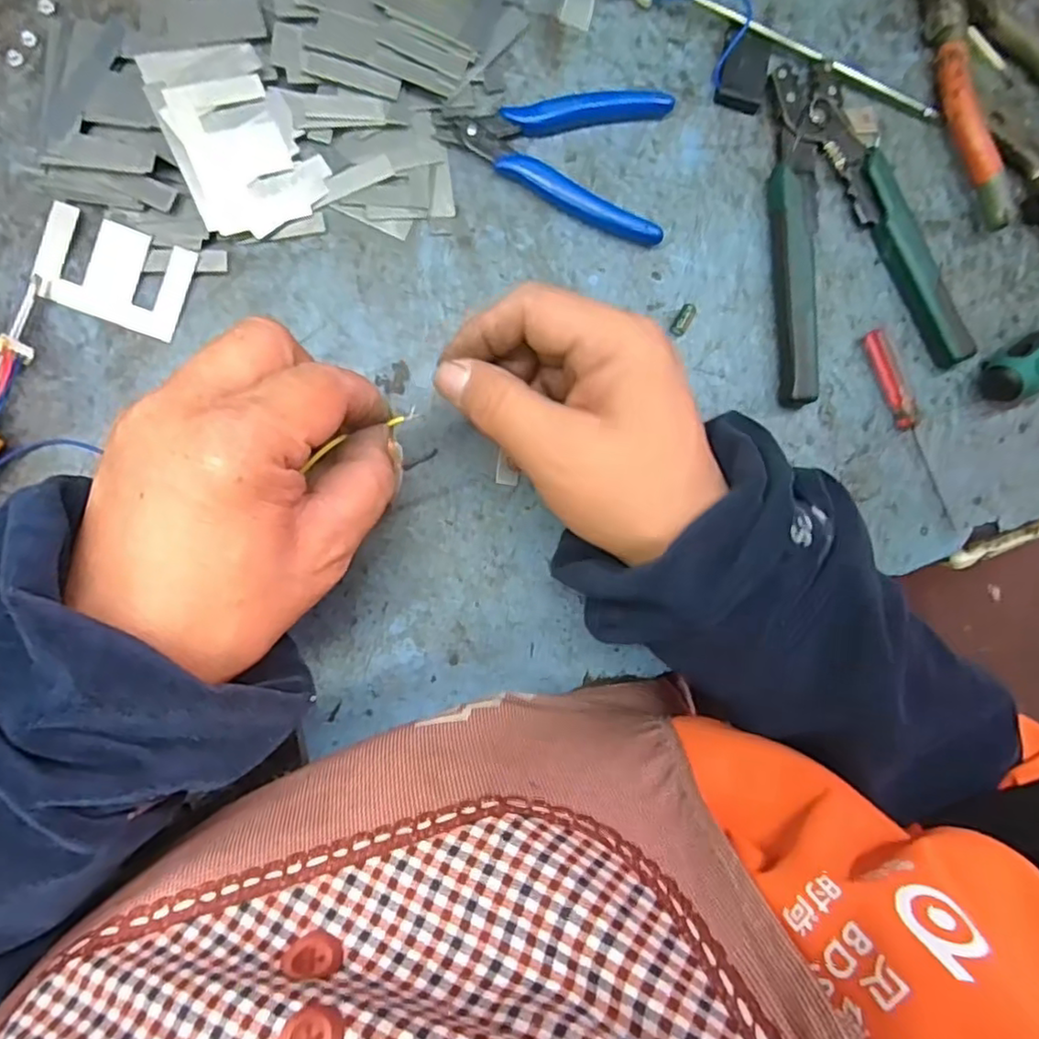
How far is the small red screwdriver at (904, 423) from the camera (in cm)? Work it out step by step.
Edge pixels: (870, 330), (951, 529)
Real span across the view ≈ 11.8 cm
Span in pixels = √((951 − 870)² + (529 − 330)²) = 215 px
Focal length ≈ 660 px
Distance from the camera = focal length × real span / span in pixels = 660 × 11.8 / 215 = 36.2 cm
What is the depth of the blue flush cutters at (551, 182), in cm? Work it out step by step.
Edge pixels: (440, 115), (663, 237)
Real span across the view ≈ 13.2 cm
Span in pixels = √((663 − 440)² + (237 − 115)²) = 254 px
Distance from the camera = focal length × real span / span in pixels = 660 × 13.2 / 254 = 34.3 cm
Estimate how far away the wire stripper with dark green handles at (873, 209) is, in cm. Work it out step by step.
Edge pixels: (780, 65), (968, 358)
Real span across the view ≈ 19.1 cm
Span in pixels = √((968 − 780)² + (358 − 65)²) = 348 px
Distance from the camera = focal length × real span / span in pixels = 660 × 19.1 / 348 = 36.2 cm
